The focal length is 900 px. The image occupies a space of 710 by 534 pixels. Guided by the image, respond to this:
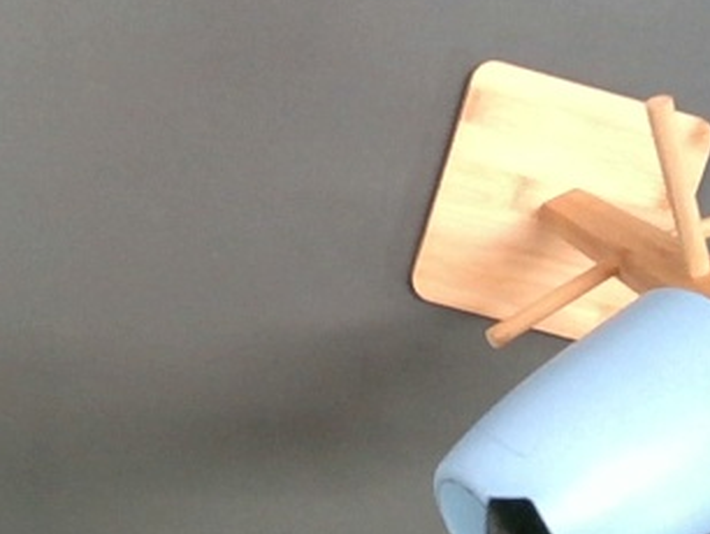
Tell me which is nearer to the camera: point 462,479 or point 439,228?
point 462,479

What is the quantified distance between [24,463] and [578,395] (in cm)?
44.5

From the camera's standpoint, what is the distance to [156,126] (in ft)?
1.921

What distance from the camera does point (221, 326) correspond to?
2.015 ft

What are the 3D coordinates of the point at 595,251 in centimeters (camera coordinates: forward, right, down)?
(48.5, 12.4, -0.9)

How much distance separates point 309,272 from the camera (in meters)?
0.612

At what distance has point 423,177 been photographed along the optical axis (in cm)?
60.5

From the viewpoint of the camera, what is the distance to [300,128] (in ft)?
1.946

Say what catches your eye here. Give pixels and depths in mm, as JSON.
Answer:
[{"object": "rack", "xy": [574, 196], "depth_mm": 590}]

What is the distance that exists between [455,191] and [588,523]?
33.1 cm

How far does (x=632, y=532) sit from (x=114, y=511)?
43.1cm

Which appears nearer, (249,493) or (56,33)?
(56,33)

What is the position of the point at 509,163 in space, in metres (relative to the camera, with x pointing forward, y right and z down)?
(0.600, 0.100, -0.068)

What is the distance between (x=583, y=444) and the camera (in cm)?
30.4

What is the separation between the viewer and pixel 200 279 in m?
0.607

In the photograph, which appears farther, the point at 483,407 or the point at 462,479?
the point at 483,407

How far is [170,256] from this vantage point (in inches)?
23.72

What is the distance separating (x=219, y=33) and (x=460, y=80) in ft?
0.530
